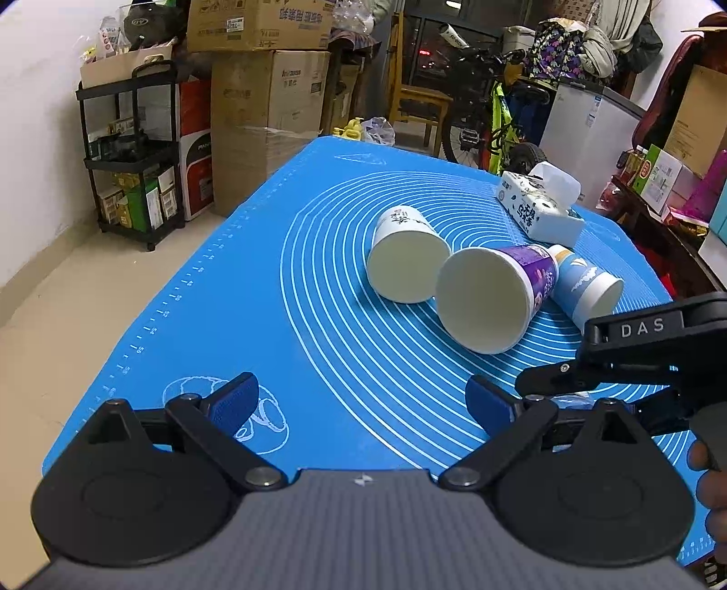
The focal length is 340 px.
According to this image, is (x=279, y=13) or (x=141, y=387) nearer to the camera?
(x=141, y=387)

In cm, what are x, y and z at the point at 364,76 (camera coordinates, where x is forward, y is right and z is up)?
(159.6, 0.0, 123.1)

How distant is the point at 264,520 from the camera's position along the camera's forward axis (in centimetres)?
4.6

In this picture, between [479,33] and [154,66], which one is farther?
[479,33]

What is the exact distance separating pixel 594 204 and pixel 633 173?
1.141 feet

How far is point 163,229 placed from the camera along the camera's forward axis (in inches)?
38.29

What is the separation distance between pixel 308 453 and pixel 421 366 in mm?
101

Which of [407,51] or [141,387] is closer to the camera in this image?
[141,387]

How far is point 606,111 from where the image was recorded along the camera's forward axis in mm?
1020

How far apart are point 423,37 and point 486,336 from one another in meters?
3.153

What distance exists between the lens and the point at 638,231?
1.016 m

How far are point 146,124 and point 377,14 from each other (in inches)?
52.55

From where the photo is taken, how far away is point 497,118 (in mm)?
1196

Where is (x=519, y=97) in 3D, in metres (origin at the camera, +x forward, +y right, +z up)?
(0.902, 0.516, 0.670)

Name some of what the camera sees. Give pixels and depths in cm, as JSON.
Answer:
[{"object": "mat", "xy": [255, 290], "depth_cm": 26.4}, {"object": "boxes", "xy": [268, 105], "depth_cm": 83.9}]

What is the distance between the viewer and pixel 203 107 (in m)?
0.889

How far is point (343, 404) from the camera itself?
7.96 inches

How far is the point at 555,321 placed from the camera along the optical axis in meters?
0.298
